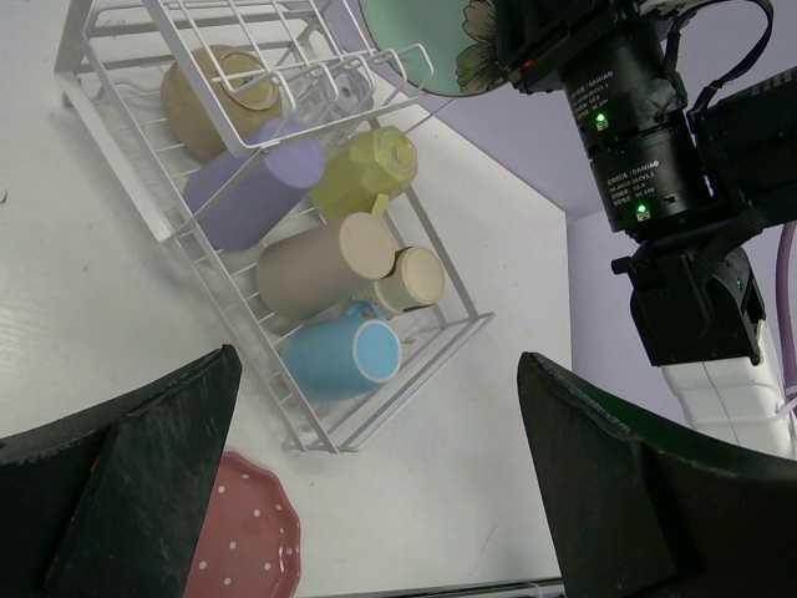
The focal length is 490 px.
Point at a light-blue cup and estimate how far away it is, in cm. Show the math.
Pixel: (341, 358)
Edges: (328, 322), (361, 394)
Apparent size = √((361 − 328)² + (394 − 322)²) = 79 px
Real size ≈ 7.5 cm
Depth = focal length × real size ÷ apparent size = 490 × 7.5 ÷ 79 = 46.5 cm
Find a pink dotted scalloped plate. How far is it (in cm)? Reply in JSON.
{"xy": [247, 547], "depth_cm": 46.1}
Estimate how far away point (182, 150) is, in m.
0.498
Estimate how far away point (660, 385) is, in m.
0.854
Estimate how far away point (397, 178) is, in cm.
49.0
